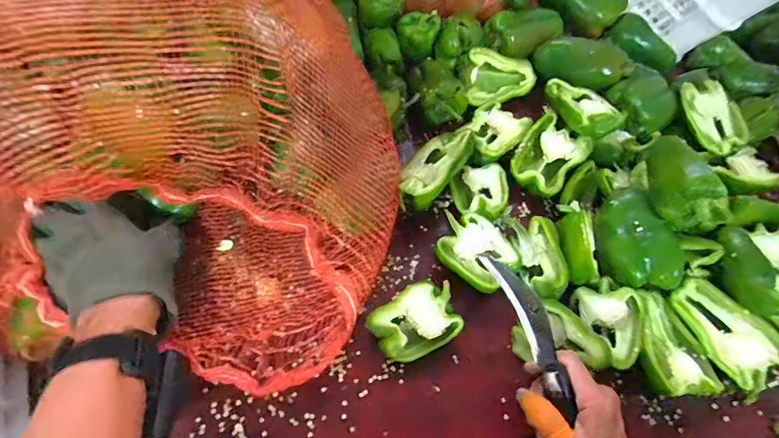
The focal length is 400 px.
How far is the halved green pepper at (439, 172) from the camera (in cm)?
46.3
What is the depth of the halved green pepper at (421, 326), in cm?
40.1
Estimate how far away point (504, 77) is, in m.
0.537
